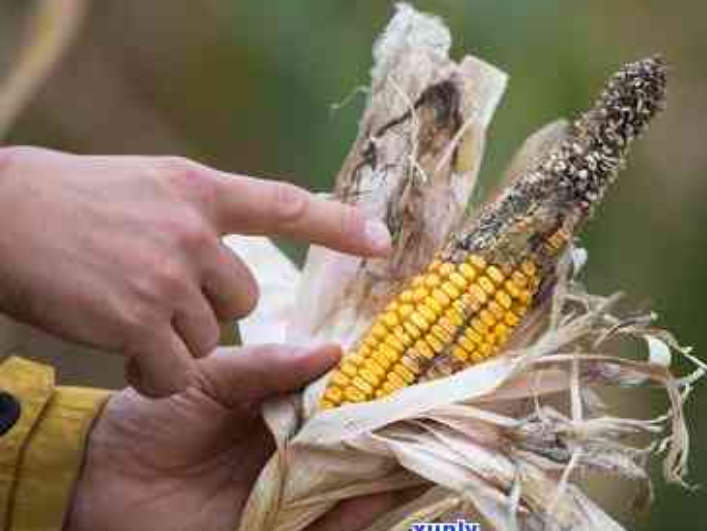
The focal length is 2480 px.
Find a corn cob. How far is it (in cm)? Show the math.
Pixel: (502, 252)
Opposite edges: (328, 407), (665, 66)
Apparent size = √((665 − 328)² + (407 − 66)²) = 479 px
True size ≈ 17.5 cm
Depth = focal length × true size ÷ apparent size = 2480 × 17.5 ÷ 479 = 90.6 cm
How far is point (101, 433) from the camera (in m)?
0.975
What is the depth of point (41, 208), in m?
0.813
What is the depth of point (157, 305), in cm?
82.3
